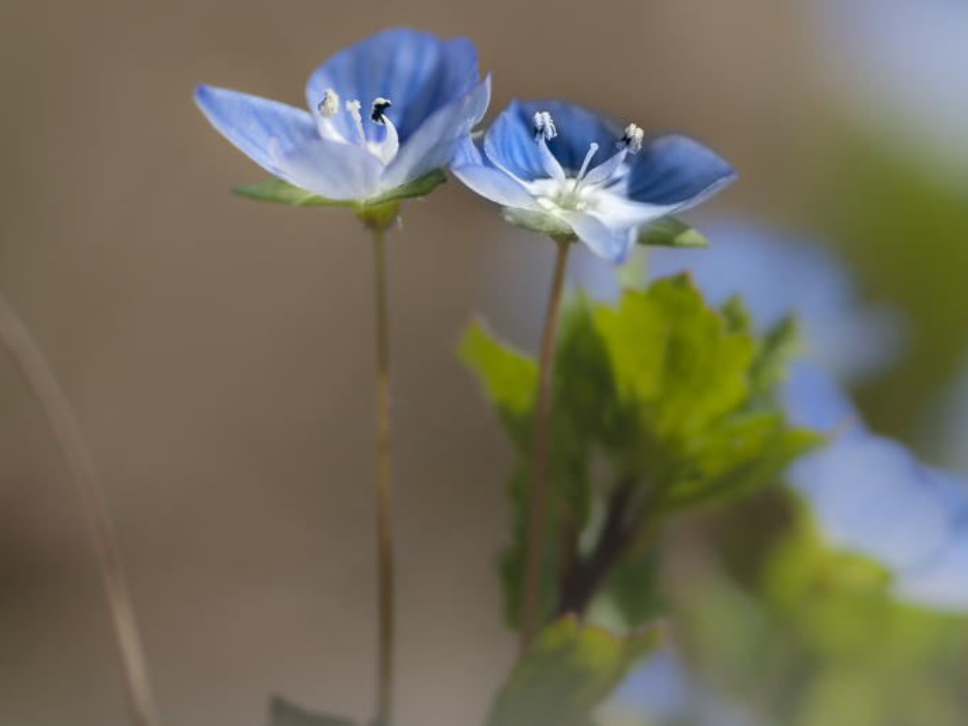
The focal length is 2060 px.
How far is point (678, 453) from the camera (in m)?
0.083
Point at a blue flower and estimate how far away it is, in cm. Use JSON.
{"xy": [362, 114], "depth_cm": 8.1}
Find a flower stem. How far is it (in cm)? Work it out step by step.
Position in the image: (383, 491)
Edge pixels: (379, 224), (386, 721)
Apparent size = √((386 - 379)² + (721 - 224)²) = 497 px
True size ≈ 1.9 cm
Distance = focal length · true size / apparent size = 2060 · 1.9 / 497 = 7.9 cm
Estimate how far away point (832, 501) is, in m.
0.098
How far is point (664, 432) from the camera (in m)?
0.083
